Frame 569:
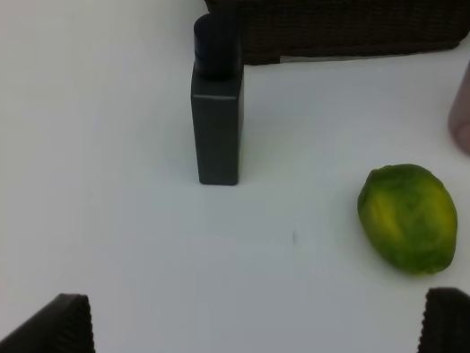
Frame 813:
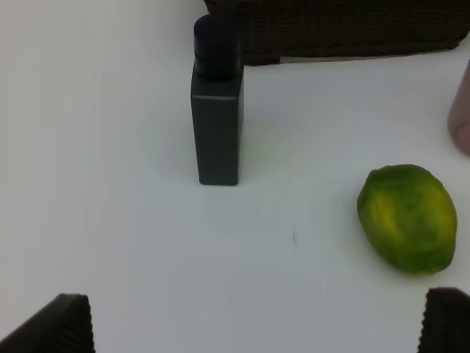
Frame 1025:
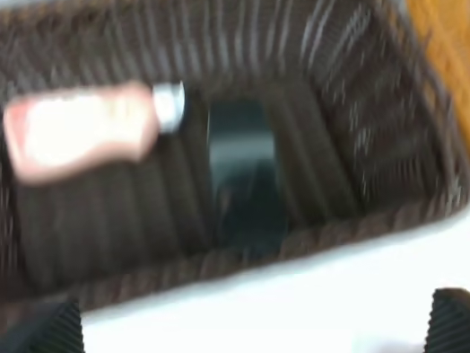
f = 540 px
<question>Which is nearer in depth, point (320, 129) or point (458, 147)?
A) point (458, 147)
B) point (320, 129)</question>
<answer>A</answer>
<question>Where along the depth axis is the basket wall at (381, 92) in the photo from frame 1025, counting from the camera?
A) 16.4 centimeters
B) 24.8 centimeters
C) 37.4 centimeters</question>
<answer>C</answer>
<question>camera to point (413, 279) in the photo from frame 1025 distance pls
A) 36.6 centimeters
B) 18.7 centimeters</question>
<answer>A</answer>
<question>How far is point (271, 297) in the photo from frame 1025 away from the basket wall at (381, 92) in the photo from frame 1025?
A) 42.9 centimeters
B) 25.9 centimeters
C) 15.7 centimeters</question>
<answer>C</answer>
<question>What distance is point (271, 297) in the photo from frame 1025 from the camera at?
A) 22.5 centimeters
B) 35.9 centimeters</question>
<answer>B</answer>
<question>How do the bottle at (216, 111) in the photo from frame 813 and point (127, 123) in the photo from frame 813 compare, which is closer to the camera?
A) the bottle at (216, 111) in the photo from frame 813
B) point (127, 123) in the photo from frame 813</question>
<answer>A</answer>
